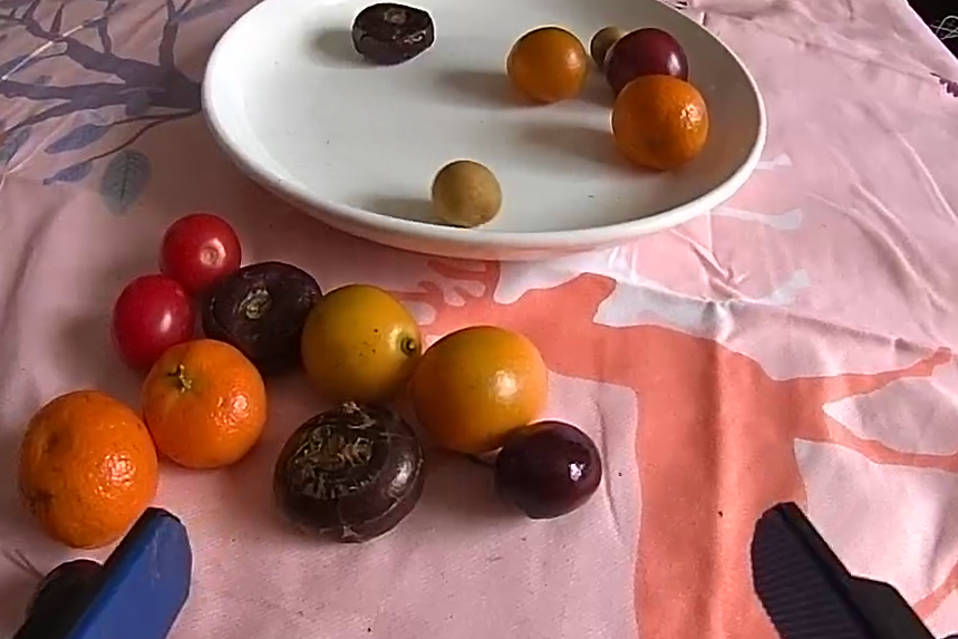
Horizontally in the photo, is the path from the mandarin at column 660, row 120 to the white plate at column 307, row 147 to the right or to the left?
left
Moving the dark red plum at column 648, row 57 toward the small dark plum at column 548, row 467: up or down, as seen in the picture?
down
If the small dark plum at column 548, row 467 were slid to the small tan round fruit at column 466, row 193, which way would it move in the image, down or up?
up
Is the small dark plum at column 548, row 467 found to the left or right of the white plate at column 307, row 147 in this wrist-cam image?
right
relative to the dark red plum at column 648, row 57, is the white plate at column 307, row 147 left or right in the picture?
left
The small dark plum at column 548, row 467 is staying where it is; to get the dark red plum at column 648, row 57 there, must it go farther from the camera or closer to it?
closer
